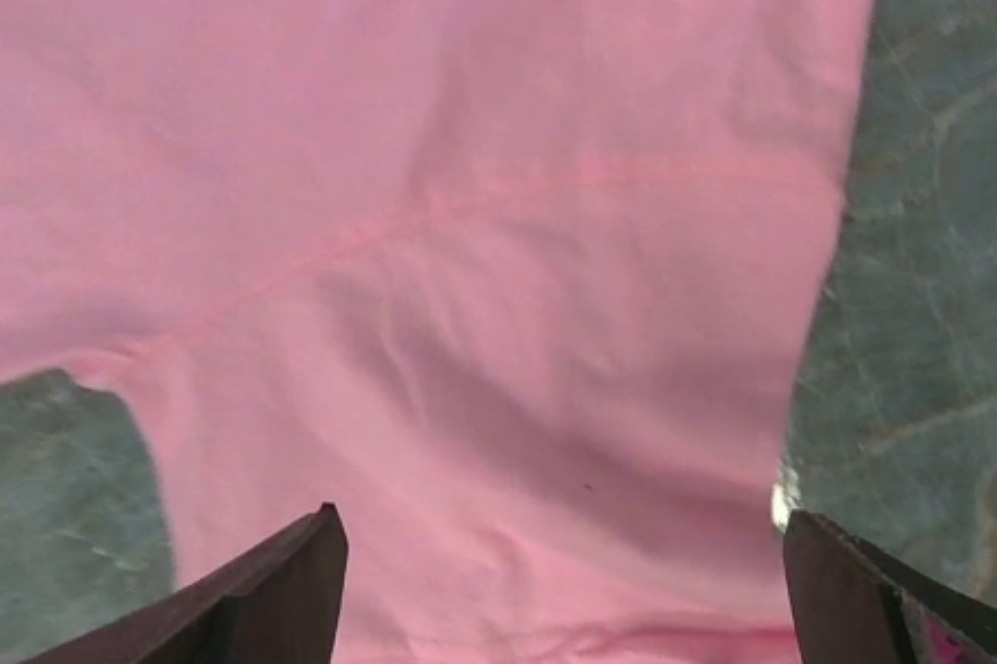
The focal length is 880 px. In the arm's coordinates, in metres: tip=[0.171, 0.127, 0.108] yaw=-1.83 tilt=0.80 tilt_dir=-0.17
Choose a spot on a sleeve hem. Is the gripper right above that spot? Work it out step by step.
Sleeve hem: at (581, 658)
Going straight down, the gripper lands at: (597, 462)
Offset right in the picture ≈ -0.005 m
Offset up in the picture ≈ -0.056 m
Picture right, in the arm's axes = (cos(yaw), sin(yaw)) = (cos(-1.83), sin(-1.83)) = (-0.256, -0.967)
Picture up, in the arm's axes = (-sin(yaw), cos(yaw)) = (0.967, -0.256)
Move = offset right × picture right + offset up × picture up = -0.005 × (-0.256, -0.967) + (-0.056) × (0.967, -0.256) = (-0.053, 0.019) m
Target = tip + move = (0.171, 0.127) + (-0.053, 0.019) = (0.118, 0.146) m
Length of the move = √((-0.053)² + 0.019²) = 0.056 m
Lined up (within 0.02 m)? 0.056 ≥ 0.02, so no
